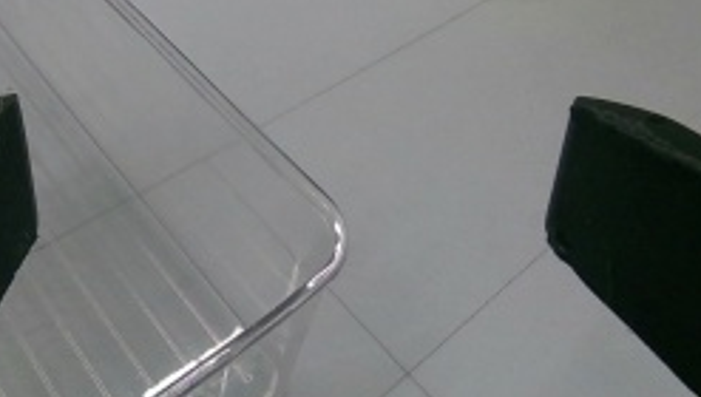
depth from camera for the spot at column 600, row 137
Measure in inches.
3.6

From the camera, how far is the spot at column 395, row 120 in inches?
8.8

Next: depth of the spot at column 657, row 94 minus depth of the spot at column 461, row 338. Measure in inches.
3.2

